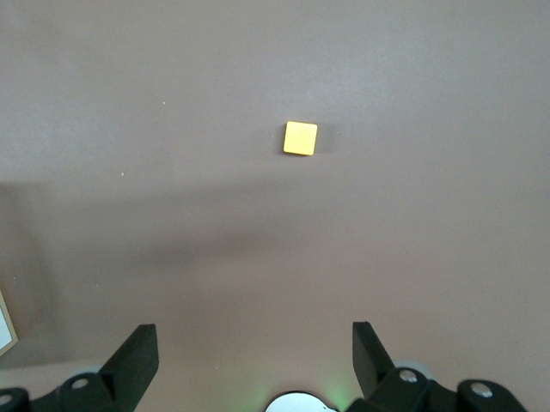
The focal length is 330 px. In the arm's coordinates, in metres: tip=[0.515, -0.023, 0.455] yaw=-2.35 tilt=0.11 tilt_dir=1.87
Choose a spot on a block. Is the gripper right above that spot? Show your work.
Block: at (301, 139)
Where the gripper would land: (282, 186)
Gap right in the image ≈ 0.034 m
Gap up in the image ≈ 0.084 m
Image right, in the arm's axes = (cos(yaw), sin(yaw)) = (cos(-2.35), sin(-2.35)) = (-0.703, -0.711)
Image up, in the arm's axes = (-sin(yaw), cos(yaw)) = (0.711, -0.703)
Move = gap right × image right + gap up × image up = 0.034 × (-0.703, -0.711) + 0.084 × (0.711, -0.703) = (0.036, -0.083) m
Target = tip + move = (0.515, -0.023) + (0.036, -0.083) = (0.551, -0.106) m
Distance to move = √(0.036² + (-0.083)²) = 0.090 m
Lined up (within 0.02 m)? 0.090 ≥ 0.02, so no
